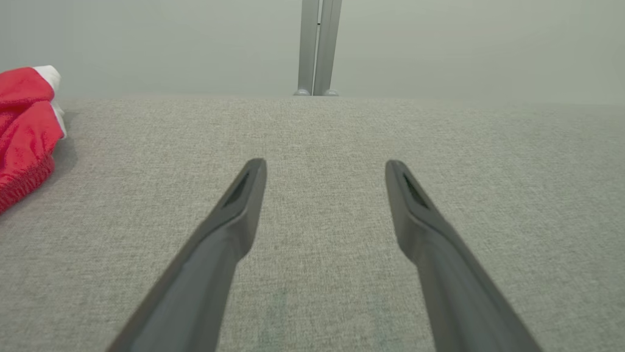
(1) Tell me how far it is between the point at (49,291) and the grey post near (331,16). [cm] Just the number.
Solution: 57.7
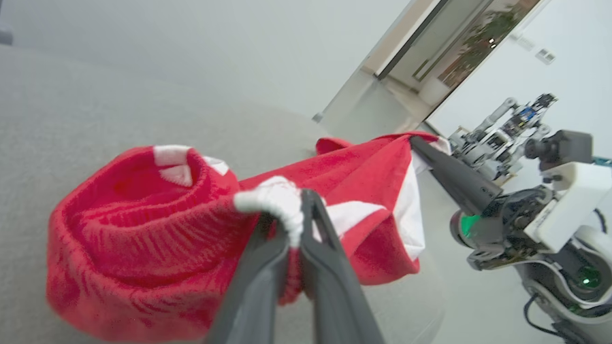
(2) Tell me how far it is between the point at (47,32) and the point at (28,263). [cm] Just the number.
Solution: 59.7
